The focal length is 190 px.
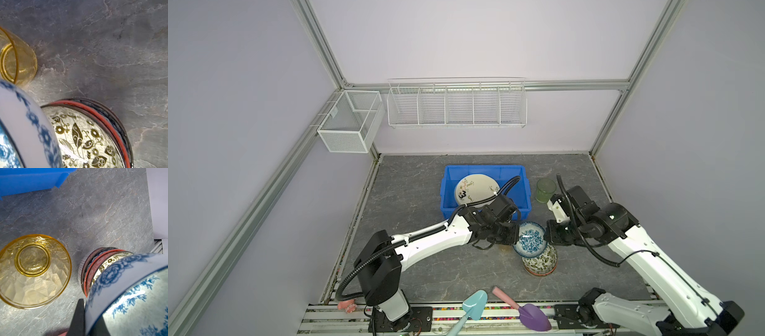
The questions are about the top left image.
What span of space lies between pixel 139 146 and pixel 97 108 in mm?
117

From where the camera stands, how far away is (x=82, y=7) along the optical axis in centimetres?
26.7

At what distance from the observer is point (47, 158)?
0.088 metres

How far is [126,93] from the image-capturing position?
0.270 metres

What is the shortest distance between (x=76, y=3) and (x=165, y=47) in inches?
4.84

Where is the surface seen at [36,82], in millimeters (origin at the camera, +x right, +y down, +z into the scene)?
(-74, -1, 281)

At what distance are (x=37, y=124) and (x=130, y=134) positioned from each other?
0.206 meters

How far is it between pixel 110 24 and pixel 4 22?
0.502 ft

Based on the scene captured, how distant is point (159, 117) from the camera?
0.269 meters

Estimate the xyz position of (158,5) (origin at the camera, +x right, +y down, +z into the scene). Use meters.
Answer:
(0.084, -0.085, 0.259)

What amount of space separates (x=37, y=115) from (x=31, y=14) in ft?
0.704

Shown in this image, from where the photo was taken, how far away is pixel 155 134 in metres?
0.271

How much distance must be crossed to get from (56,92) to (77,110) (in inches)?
4.37

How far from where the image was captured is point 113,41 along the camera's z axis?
26.7cm

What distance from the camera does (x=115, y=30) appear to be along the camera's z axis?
26.6 centimetres

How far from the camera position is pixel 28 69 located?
8.96 inches

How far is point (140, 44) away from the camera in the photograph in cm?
26.4

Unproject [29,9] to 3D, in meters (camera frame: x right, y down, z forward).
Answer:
(-0.080, -0.100, 0.274)
